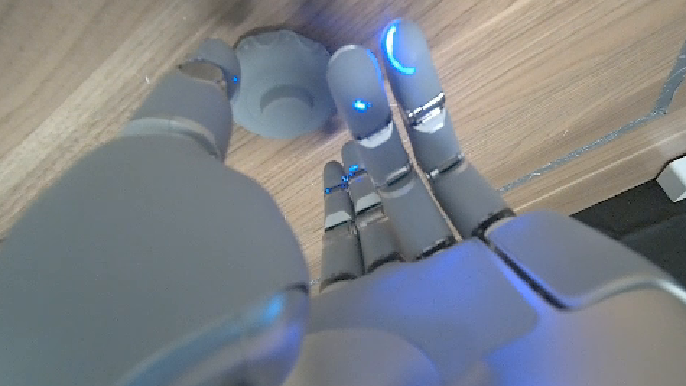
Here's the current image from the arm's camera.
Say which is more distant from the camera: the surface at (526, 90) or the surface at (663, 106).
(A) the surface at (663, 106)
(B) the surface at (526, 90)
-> A
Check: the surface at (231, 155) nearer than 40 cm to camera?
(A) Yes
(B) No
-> A
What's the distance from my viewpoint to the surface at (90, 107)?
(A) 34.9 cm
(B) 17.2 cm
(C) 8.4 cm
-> B
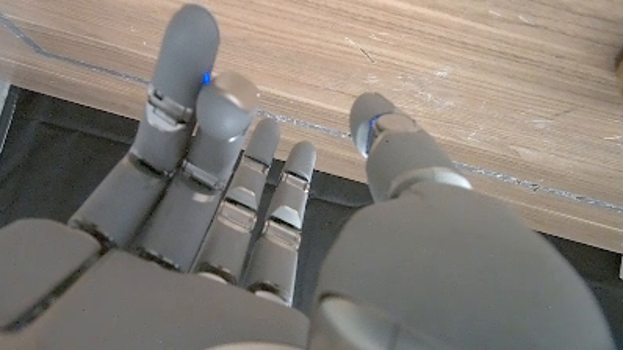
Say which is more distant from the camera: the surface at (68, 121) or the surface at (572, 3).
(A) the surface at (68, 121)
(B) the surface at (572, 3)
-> A
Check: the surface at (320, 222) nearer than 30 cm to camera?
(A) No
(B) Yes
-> A
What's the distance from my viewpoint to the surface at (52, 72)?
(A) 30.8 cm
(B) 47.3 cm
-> B
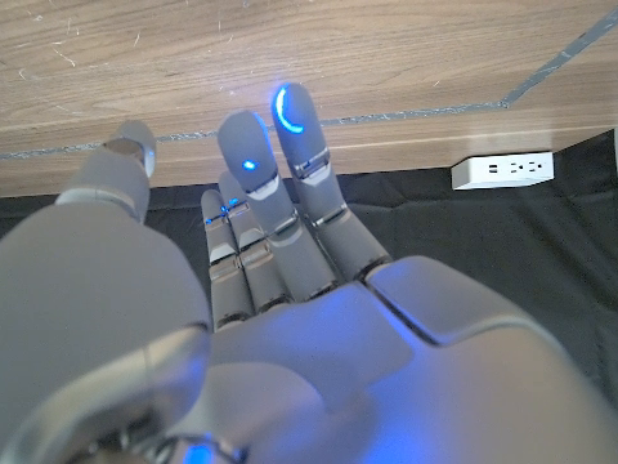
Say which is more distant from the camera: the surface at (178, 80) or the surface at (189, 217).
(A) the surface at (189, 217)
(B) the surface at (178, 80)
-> A
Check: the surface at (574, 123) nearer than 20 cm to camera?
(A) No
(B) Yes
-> A
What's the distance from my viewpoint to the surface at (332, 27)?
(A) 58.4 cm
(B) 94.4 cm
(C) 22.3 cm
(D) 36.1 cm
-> C
